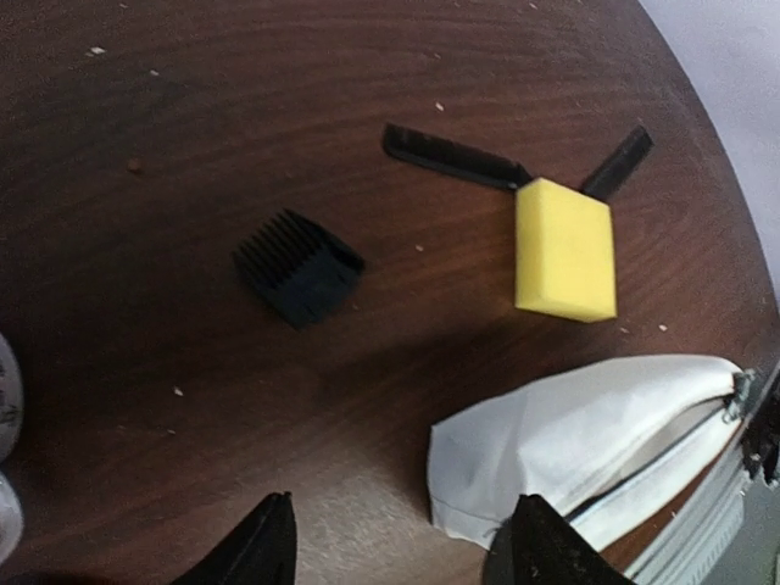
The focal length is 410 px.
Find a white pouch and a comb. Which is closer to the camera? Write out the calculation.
White pouch: at (607, 438), depth: about 16.2 cm
Comb: at (294, 262), depth: about 21.6 cm
Depths: 16.2 < 21.6
Answer: white pouch
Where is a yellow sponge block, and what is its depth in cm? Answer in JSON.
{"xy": [564, 226], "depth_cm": 25.4}
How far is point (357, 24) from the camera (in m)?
0.26
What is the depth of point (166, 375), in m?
0.19
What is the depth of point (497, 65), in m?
0.30
